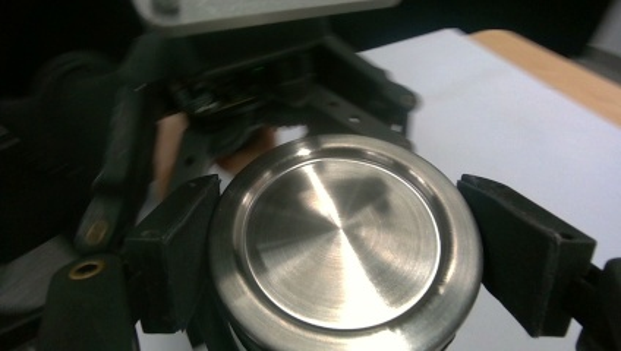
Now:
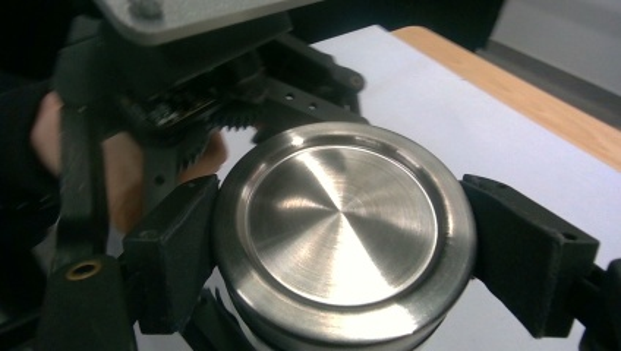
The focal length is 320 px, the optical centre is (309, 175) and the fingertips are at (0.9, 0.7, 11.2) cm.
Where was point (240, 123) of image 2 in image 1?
[284, 123]
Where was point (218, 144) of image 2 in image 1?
[268, 138]
